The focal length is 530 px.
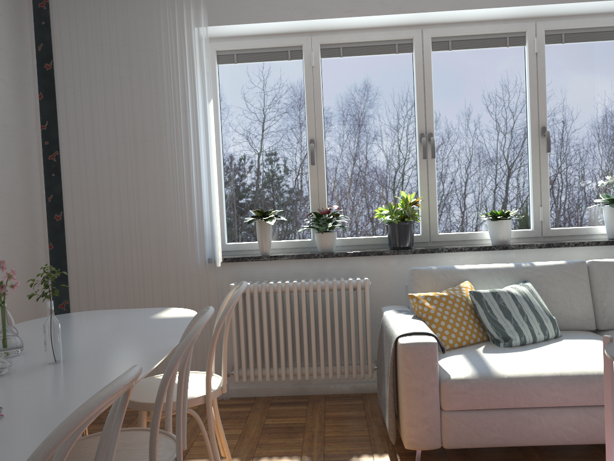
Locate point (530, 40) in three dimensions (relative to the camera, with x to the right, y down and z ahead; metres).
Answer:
(1.51, -1.35, 3.59)

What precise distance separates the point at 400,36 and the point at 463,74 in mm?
511

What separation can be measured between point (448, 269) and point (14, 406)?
247cm

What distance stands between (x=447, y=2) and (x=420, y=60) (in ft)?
1.29

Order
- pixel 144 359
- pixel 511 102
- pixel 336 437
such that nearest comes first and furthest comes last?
pixel 144 359 → pixel 336 437 → pixel 511 102

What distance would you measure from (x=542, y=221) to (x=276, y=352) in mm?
2006

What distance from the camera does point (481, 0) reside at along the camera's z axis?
339 cm

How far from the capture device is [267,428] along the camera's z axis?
299cm

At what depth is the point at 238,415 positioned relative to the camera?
10.6ft

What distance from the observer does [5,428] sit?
3.51 ft

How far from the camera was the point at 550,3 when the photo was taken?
11.0 feet

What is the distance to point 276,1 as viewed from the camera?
3.44 m

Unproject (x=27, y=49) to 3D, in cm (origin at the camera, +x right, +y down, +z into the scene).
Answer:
(-183, -124, 347)

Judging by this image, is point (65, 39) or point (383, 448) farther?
point (65, 39)

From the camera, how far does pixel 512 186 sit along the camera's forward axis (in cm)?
368

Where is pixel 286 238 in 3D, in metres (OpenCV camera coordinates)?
(-0.14, -0.01, 3.76)

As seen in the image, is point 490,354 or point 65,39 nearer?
point 490,354

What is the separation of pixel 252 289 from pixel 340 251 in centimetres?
67

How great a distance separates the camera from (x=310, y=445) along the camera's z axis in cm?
274

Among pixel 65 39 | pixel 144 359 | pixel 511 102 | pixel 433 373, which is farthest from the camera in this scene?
pixel 511 102

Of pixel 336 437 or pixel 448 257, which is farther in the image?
pixel 448 257

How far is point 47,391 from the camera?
131cm

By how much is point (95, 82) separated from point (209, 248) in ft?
4.28
